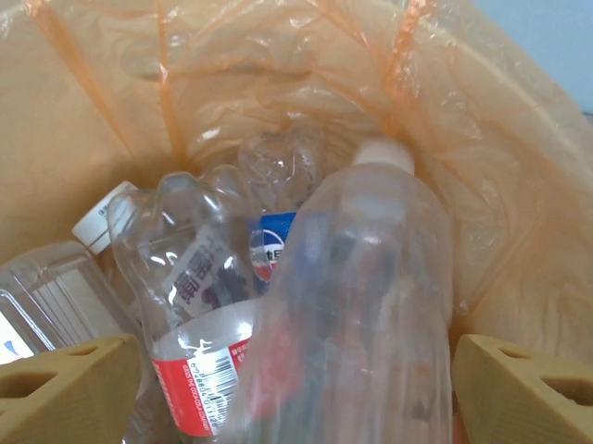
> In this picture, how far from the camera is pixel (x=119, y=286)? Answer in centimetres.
about 17.5 centimetres
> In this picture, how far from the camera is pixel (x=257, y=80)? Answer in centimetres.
about 17.8 centimetres
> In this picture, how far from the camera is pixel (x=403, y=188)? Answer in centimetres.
about 13.6 centimetres
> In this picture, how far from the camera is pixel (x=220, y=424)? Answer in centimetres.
about 13.4 centimetres
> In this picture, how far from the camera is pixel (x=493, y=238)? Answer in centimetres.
about 15.6 centimetres
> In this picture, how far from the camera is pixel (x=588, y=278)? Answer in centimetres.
about 11.5 centimetres
